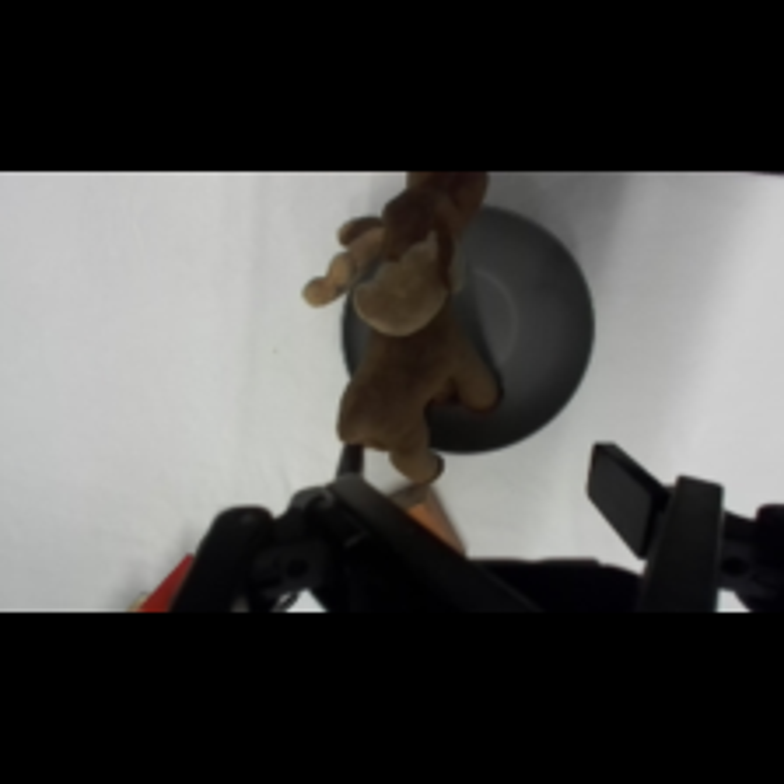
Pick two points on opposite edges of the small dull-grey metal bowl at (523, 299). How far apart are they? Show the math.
Real span ≈ 15.6 cm
Opposite edges: (497, 447), (540, 230)
Apparent span = √((540 - 497)² + (447 - 230)²) = 221 px
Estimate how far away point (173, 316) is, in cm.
36.7
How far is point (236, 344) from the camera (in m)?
0.368
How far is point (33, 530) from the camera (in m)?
0.428
